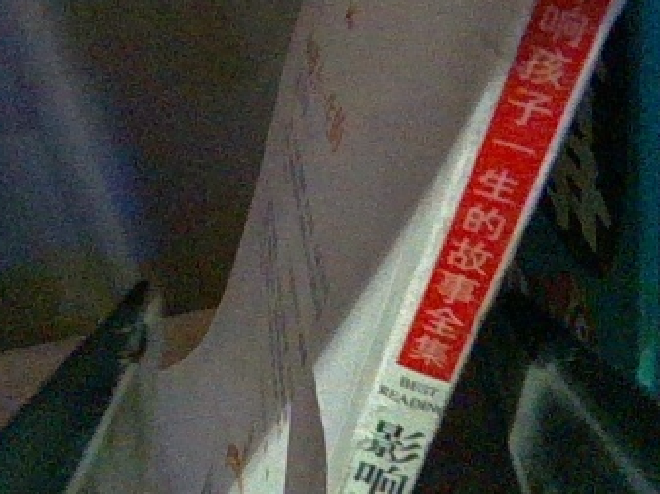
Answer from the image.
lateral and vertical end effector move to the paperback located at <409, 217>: 0.7 cm to the right and 2.4 cm up.
